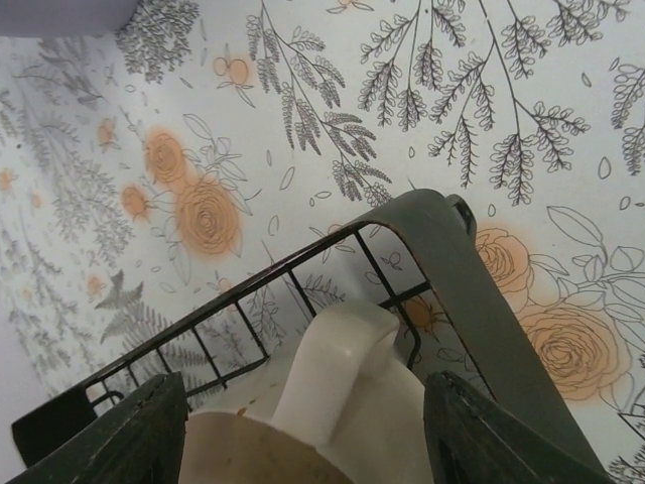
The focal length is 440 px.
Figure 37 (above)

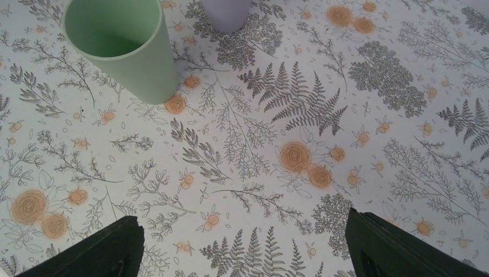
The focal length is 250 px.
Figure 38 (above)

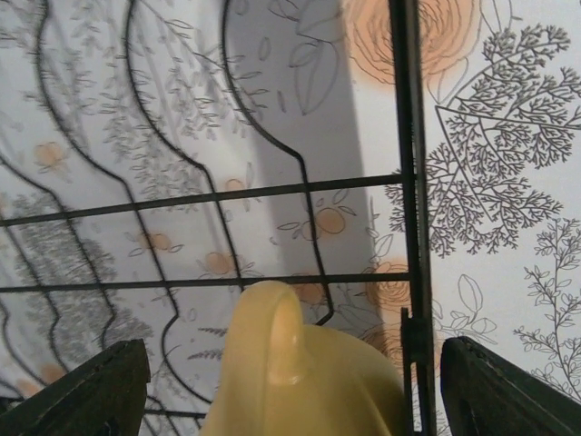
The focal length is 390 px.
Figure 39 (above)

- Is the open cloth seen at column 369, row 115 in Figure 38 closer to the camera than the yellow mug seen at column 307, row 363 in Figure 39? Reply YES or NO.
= NO
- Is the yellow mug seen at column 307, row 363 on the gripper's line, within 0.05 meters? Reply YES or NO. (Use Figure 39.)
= YES
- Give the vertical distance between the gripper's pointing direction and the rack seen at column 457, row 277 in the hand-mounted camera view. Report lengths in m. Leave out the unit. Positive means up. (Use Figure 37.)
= 0.010
